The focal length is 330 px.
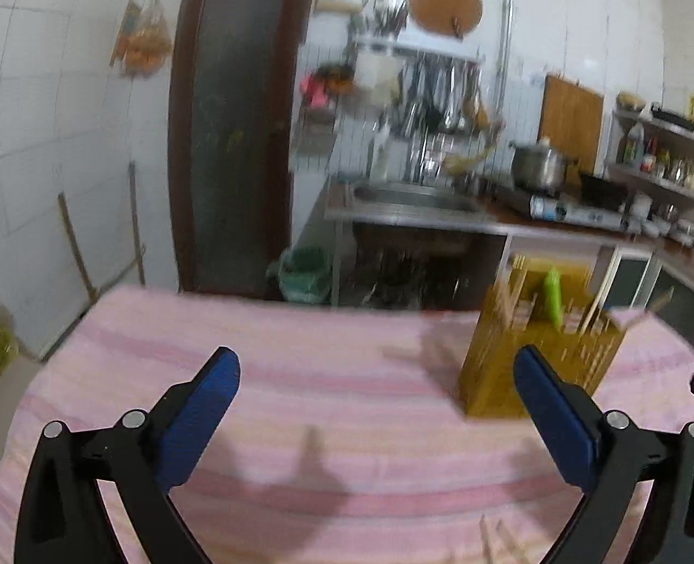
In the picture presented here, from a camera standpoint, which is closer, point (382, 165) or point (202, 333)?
point (202, 333)

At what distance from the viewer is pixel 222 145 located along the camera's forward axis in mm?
1420

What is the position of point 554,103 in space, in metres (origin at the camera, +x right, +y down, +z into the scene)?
(1.045, -0.901, 1.282)

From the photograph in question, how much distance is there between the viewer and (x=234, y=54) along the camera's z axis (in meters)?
1.213

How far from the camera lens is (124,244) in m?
1.447

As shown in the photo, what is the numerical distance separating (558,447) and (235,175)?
164.1 centimetres

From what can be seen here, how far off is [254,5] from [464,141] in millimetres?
1199

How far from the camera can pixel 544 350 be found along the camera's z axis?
0.271m

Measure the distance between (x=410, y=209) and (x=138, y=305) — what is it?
2.838 feet

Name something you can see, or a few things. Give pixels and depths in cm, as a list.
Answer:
- pot [537,165]: 109.3 cm
- steel sink [412,198]: 120.2 cm
- gas stove [574,209]: 105.6 cm

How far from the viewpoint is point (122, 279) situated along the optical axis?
1.447 meters

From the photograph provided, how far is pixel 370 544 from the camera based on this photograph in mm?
203

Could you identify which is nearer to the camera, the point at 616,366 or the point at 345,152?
the point at 616,366

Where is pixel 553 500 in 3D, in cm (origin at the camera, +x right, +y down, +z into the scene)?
(18.5, 21.2, 21.8)

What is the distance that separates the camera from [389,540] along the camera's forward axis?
0.676 feet

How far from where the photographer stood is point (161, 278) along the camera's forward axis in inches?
67.80

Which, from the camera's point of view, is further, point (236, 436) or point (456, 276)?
point (456, 276)

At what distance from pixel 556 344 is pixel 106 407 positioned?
1.506 ft
